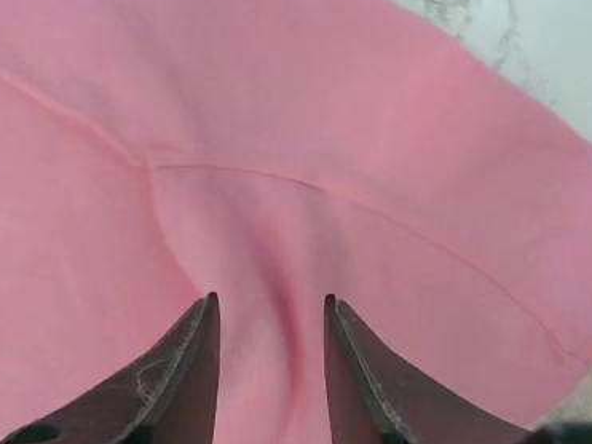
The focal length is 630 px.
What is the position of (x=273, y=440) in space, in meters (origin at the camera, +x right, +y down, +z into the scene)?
(-0.009, 0.091, 0.258)

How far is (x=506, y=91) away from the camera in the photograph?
10.95 inches

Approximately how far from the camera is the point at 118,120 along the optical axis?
0.241 meters

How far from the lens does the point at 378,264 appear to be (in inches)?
10.50

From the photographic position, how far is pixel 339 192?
0.859ft

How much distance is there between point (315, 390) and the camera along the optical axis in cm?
26.1

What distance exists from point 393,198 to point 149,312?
11.2 cm

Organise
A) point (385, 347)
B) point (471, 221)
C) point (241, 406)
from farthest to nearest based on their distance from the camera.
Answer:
point (471, 221) > point (241, 406) > point (385, 347)

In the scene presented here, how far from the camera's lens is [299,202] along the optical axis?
258 mm

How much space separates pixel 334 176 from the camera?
0.857 ft

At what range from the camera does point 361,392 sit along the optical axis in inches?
3.63

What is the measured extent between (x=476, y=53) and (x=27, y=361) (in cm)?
22.6

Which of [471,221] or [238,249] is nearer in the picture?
[238,249]

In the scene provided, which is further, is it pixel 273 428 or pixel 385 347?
pixel 273 428

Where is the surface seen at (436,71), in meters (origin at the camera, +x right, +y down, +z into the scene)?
(0.060, -0.065, 0.270)

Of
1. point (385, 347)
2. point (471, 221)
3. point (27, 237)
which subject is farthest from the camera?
point (471, 221)

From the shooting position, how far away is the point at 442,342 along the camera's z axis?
0.274 m

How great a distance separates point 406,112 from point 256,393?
0.134 metres

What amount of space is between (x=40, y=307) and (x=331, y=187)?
0.125 metres

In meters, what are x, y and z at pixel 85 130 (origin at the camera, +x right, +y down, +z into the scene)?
(-0.081, -0.035, 0.238)

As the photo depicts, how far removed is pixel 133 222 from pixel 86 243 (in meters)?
0.019

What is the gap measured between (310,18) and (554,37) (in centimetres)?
11.3

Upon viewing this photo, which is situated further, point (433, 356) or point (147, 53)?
point (433, 356)
